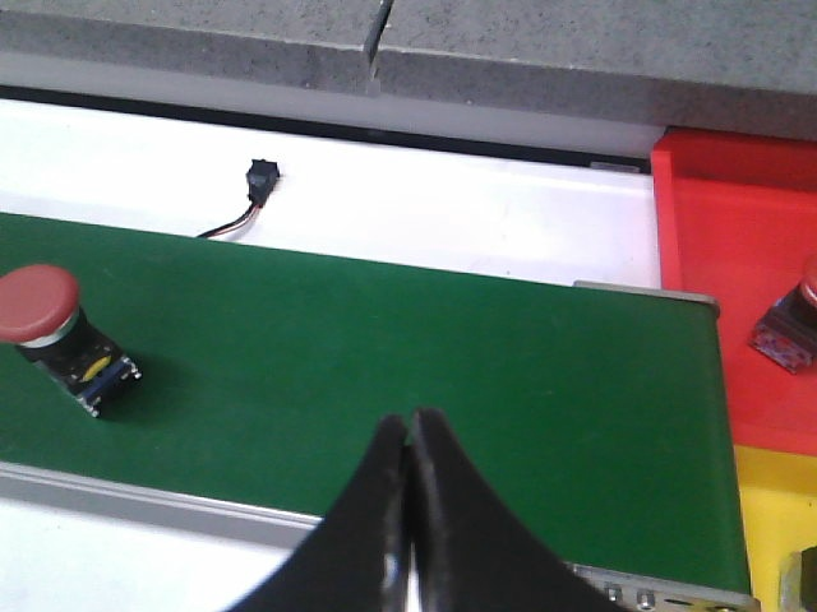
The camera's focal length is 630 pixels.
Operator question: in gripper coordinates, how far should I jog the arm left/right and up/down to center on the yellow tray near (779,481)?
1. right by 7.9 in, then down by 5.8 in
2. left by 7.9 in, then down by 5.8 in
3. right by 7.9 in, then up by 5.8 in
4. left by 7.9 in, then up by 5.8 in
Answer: 1
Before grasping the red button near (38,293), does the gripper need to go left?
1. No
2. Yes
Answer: 2
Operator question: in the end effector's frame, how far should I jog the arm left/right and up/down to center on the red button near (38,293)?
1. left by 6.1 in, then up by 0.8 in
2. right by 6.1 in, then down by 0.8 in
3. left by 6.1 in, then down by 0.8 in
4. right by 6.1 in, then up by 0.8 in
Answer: 3
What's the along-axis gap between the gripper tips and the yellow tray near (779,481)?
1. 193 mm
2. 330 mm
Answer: 1
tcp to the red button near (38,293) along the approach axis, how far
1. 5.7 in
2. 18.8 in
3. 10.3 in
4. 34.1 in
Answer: 1
